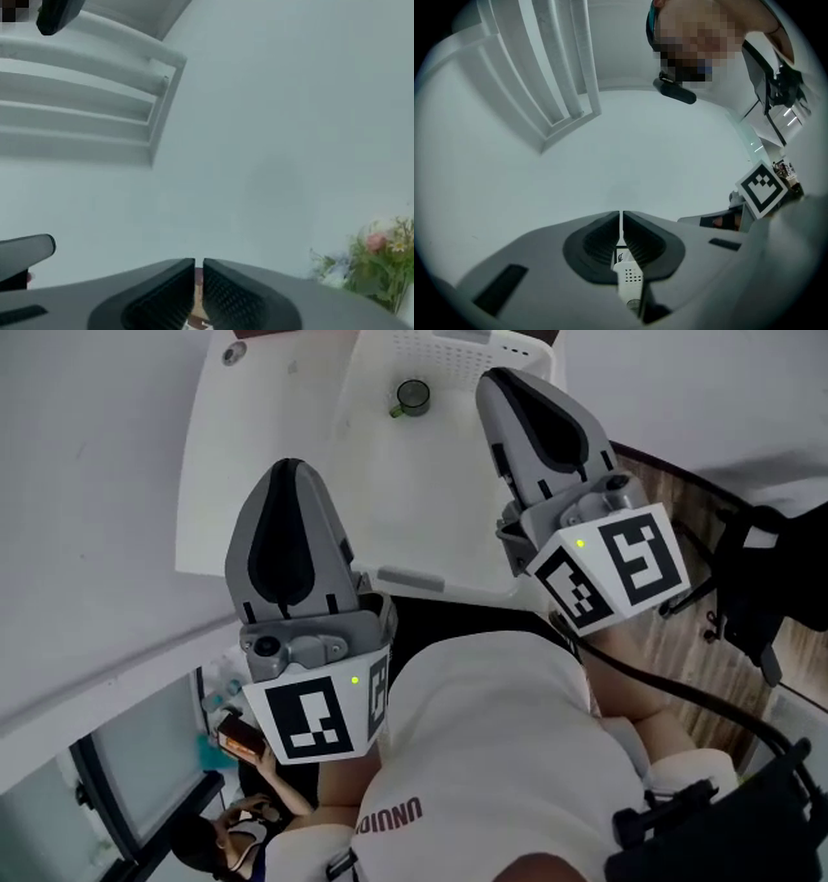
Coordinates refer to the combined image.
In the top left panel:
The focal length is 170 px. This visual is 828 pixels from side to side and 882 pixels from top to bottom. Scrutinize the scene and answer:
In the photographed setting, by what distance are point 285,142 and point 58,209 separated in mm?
969

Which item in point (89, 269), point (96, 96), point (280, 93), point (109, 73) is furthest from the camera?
point (96, 96)

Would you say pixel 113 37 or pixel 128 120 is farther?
pixel 128 120

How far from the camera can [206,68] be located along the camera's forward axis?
29.46 inches

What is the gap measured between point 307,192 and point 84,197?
93.6cm

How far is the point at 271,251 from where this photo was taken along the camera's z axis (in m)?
0.436

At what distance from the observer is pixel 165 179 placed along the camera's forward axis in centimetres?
90.0

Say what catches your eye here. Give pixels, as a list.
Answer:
- flowers [389, 261]

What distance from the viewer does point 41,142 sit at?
2.070ft

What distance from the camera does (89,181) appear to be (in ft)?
2.494

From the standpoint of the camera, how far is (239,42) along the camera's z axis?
2.006 ft

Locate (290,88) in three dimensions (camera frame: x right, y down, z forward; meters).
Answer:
(0.248, -0.230, 0.454)

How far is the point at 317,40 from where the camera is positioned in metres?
0.392

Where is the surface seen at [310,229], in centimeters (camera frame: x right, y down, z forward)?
(26.4, 16.0, 37.3)

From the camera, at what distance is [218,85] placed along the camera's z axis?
676 millimetres

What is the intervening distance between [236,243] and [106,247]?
2.112 feet

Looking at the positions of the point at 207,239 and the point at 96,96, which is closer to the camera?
the point at 207,239

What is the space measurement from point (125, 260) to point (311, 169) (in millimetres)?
910
